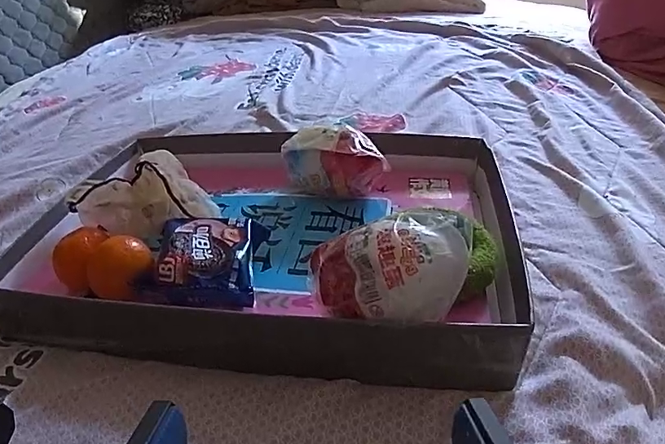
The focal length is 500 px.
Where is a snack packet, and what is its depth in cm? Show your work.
Pixel: (329, 157)
Opposite edges: (284, 159), (385, 159)
Span in pixels = 385 − 284 = 101 px
Actual span ≈ 7.0 cm
Depth = focal length × actual span / span in pixels = 500 × 7.0 / 101 = 34.7 cm
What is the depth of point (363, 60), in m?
0.660
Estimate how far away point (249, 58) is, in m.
0.700
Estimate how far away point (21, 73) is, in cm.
88.7
